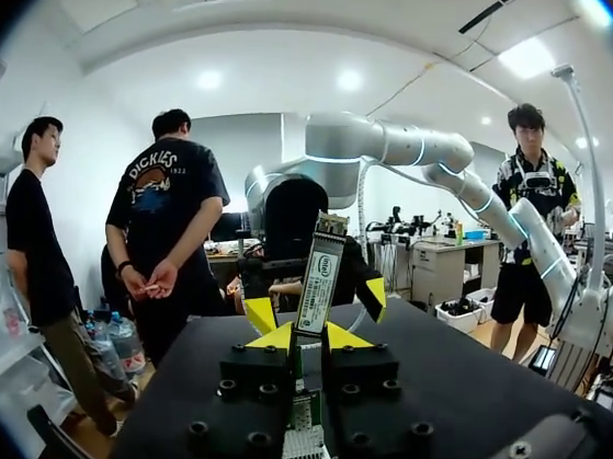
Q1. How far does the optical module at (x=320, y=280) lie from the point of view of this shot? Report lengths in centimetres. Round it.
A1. around 9 centimetres

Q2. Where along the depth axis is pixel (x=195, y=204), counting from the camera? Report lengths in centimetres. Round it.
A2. around 80 centimetres

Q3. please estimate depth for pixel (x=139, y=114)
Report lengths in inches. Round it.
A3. around 89 inches

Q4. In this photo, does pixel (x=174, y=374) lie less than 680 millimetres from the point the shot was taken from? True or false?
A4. true

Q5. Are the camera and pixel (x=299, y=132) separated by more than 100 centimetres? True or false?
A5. true

